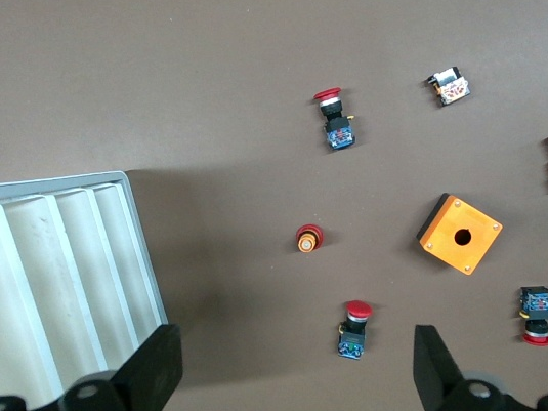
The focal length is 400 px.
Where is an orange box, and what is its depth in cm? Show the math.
Location: (458, 234)
Edges: (429, 217), (486, 250)
Apparent size = sqrt((486 - 429)^2 + (250 - 217)^2) = 66 px
True size ≈ 8.2 cm
Distance from the camera = focal length * true size / apparent size = 400 * 8.2 / 66 = 49.7 cm
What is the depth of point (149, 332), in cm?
56.0
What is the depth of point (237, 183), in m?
0.570
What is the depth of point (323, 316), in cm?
59.4
